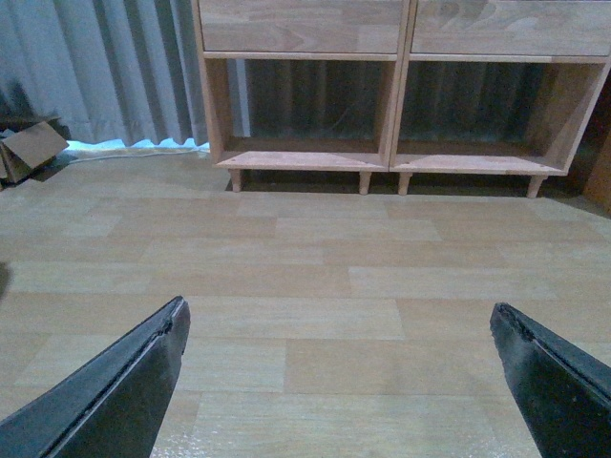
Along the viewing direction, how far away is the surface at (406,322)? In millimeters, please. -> Its depth is about 811 millimeters.
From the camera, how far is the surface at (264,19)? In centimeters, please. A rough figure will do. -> Roughly 102 centimeters from the viewpoint.
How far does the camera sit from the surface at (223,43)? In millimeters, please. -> It's about 1057 millimeters away.
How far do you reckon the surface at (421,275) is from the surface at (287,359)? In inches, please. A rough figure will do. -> Approximately 16 inches.
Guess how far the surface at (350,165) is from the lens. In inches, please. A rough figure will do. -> 51 inches or so.
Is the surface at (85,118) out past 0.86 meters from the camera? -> yes
